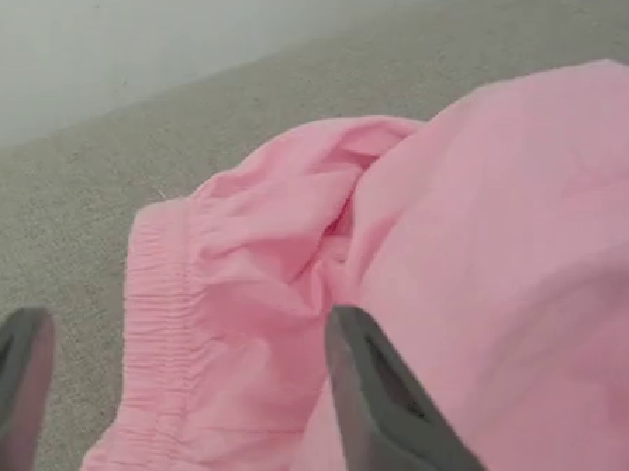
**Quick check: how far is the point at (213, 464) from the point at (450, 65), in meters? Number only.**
0.295

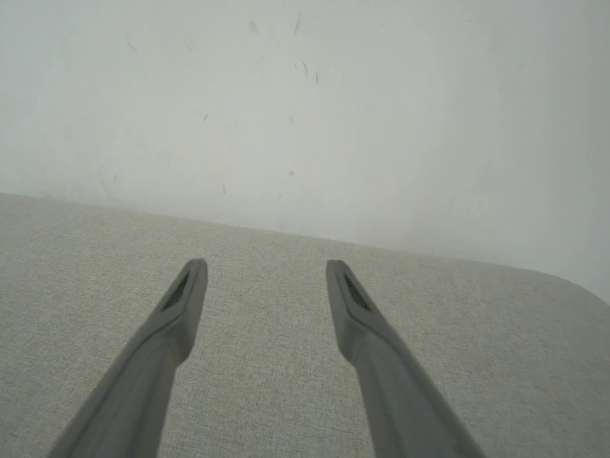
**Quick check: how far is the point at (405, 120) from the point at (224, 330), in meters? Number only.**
0.398

